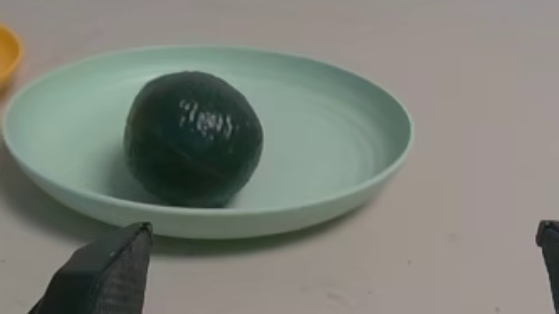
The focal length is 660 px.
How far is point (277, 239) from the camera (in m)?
0.266
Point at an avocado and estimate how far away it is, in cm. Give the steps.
Pixel: (192, 136)
Edges: (123, 139), (262, 139)
Size in the image = 262 - 123 = 139 px
Real size ~ 5.4 cm
Depth = focal length * real size / size in the image = 660 * 5.4 / 139 = 25.6 cm
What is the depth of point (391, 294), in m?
0.242
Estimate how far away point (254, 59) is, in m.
0.378
